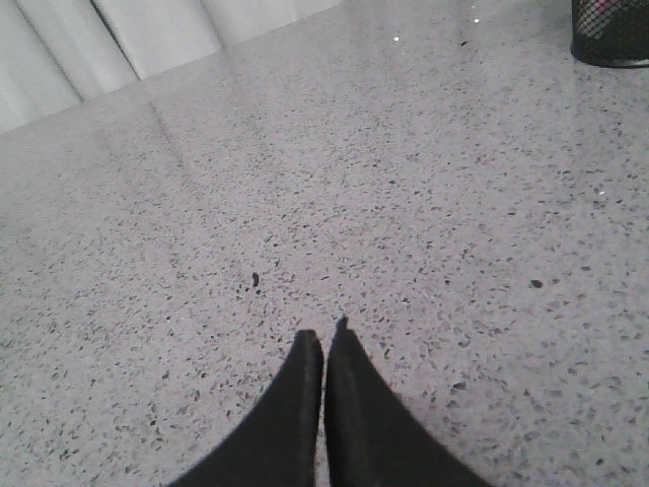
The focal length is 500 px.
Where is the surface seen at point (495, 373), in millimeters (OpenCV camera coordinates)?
(51, 45, 151)

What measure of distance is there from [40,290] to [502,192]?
0.245 m

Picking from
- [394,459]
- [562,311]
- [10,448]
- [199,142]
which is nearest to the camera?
[394,459]

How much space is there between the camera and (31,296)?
272mm

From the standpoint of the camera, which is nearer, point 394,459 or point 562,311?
point 394,459

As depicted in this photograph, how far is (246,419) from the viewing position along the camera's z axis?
0.076 meters

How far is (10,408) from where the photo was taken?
8.14 inches

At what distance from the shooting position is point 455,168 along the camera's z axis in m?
0.243

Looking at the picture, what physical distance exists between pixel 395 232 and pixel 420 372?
0.073m

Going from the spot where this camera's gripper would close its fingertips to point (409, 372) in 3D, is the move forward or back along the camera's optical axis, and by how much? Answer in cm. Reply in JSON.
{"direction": "forward", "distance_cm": 4.4}

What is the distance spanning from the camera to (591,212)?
0.628ft

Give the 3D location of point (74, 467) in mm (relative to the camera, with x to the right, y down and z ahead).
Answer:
(-86, 83, 173)

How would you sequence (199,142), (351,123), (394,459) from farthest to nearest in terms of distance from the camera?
(199,142), (351,123), (394,459)

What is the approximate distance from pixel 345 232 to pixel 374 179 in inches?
1.68

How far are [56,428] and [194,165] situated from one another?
0.195m

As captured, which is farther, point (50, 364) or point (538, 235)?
point (50, 364)

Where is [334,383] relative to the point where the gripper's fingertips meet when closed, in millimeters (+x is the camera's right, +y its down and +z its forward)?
(2, -3, -22)

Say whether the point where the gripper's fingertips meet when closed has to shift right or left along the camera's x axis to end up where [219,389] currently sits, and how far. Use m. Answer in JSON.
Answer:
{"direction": "left", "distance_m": 0.037}

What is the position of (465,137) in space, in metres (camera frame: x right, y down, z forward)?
(0.074, -0.045, 0.262)

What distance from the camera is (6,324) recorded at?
0.849 ft

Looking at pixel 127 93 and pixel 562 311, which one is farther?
pixel 127 93

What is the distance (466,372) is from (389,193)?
10.9 centimetres

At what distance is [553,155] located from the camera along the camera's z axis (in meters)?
0.227

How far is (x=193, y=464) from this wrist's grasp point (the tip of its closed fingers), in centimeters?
7.4

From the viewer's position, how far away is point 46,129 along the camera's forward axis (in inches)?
21.25

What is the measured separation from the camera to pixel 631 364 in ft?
0.461

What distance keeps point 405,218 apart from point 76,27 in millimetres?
487
